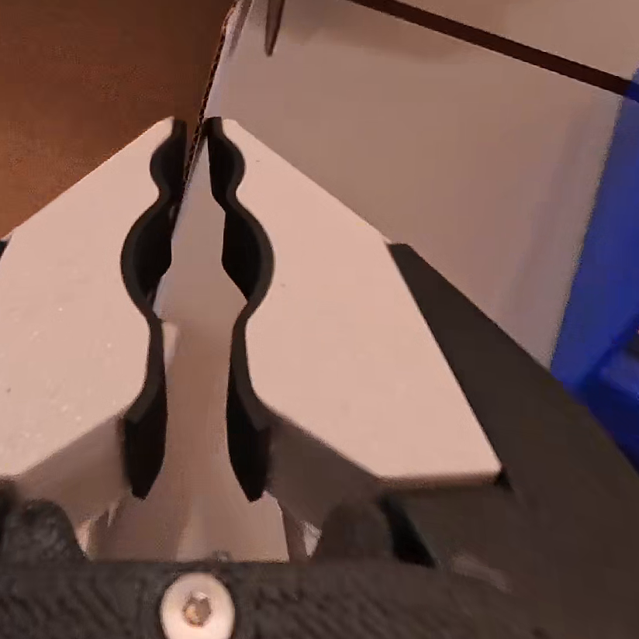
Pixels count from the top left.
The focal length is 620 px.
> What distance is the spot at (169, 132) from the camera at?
114 mm
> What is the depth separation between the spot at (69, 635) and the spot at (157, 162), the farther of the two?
55 mm
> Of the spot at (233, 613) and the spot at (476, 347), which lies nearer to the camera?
the spot at (233, 613)
